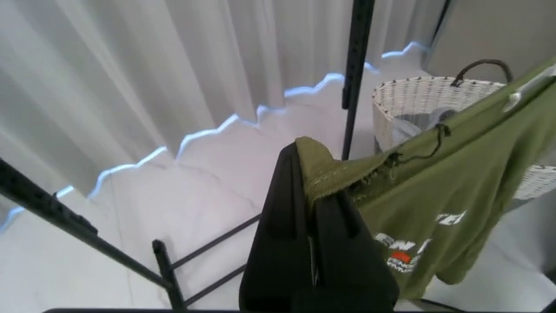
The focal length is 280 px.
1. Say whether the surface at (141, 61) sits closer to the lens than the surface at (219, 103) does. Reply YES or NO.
YES.
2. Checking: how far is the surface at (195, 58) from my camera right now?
Roughly 1127mm.
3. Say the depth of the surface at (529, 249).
Roughly 929mm.
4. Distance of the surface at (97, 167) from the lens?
Roughly 1264mm.
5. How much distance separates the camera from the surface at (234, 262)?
Roughly 994mm.
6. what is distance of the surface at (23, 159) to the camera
Roughly 1048mm.
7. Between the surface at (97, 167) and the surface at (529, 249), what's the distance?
Roughly 1705mm.
